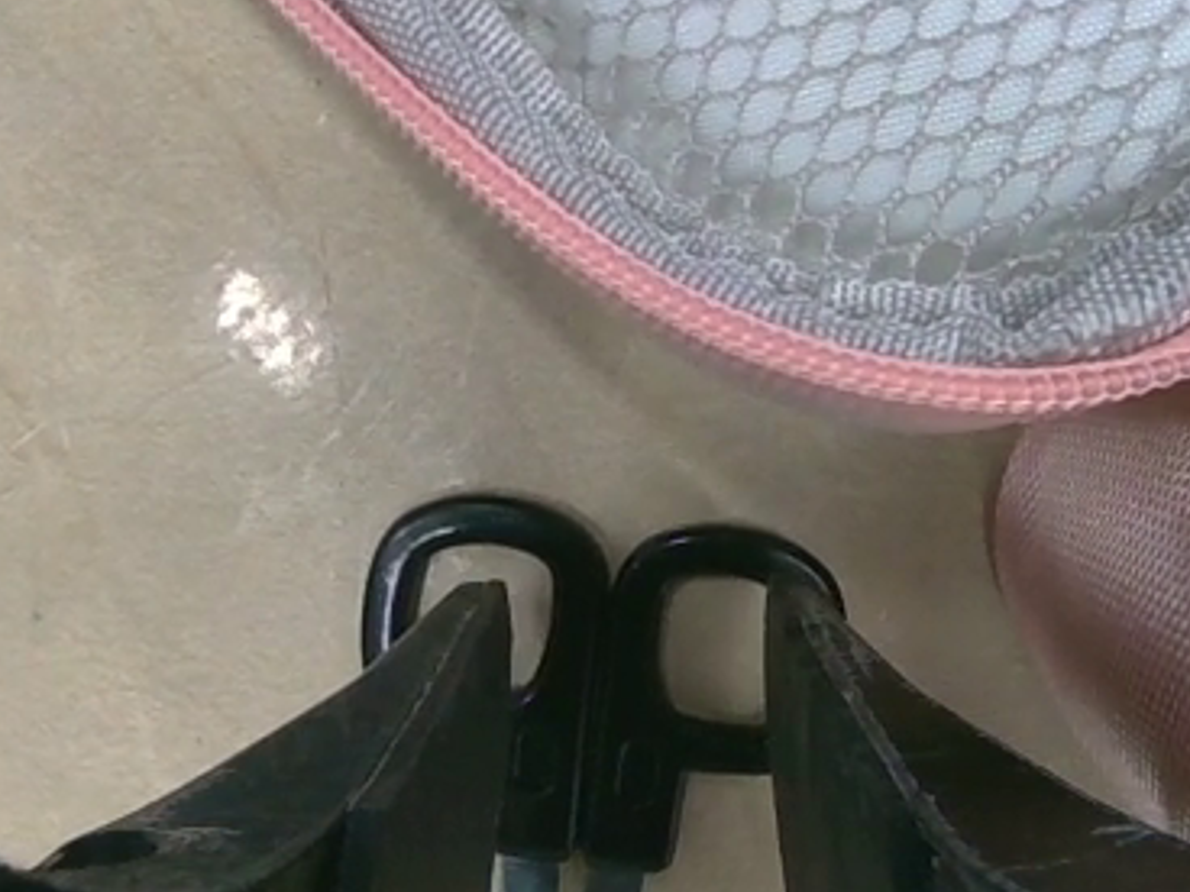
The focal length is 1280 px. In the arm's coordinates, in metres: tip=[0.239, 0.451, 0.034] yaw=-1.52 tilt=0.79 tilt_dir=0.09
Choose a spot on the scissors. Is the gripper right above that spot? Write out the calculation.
Scissors: pixel (603, 761)
Going straight down, the gripper lands at: (640, 585)
Offset right in the image: about -0.004 m
Offset up in the image: about -0.024 m
Image right, in the arm's axes = (cos(yaw), sin(yaw)) = (cos(-1.52), sin(-1.52)) = (0.051, -0.999)
Image up, in the arm's axes = (-sin(yaw), cos(yaw)) = (0.999, 0.051)
Move = offset right * image right + offset up * image up = -0.004 * (0.051, -0.999) + (-0.024) * (0.999, 0.051) = (-0.024, 0.003) m
Goal = tip + move = (0.239, 0.451) + (-0.024, 0.003) = (0.215, 0.454) m
Length of the move = sqrt((-0.024)^2 + 0.003^2) = 0.024 m
Lined up (within 0.02 m)? 0.024 >= 0.02, so no
